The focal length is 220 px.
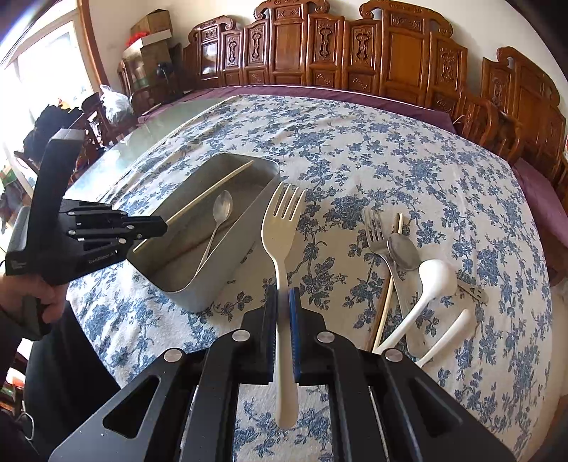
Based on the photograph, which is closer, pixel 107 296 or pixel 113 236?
pixel 113 236

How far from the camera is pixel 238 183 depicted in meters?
0.339

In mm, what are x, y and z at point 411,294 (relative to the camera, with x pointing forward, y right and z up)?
(204, 141, -60)

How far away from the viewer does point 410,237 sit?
24.7 cm

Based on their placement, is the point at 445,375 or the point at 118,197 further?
the point at 118,197

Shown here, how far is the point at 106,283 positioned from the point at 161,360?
0.973 ft

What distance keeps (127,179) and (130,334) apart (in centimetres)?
39.3

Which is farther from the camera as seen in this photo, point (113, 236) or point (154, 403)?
point (113, 236)

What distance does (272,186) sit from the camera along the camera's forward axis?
25.6cm

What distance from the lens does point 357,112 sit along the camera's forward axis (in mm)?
502

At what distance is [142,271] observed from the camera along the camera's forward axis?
239 mm

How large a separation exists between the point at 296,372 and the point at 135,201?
0.433m

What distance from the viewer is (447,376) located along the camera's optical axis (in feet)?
0.461

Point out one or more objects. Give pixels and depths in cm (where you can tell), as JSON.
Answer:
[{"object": "metal fork", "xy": [376, 231], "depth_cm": 25.8}, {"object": "white ladle spoon", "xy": [426, 284], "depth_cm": 18.7}, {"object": "metal spoon", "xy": [403, 251], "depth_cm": 22.7}, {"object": "tray", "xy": [245, 213], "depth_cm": 22.4}, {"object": "bare glass strip", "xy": [142, 142]}, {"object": "white plastic fork", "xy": [280, 227]}]

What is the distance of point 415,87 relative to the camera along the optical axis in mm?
789

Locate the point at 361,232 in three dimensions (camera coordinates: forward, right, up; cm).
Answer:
(26.0, 9.9, 0.9)

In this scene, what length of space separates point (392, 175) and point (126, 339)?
1.498ft

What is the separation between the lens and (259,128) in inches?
18.31
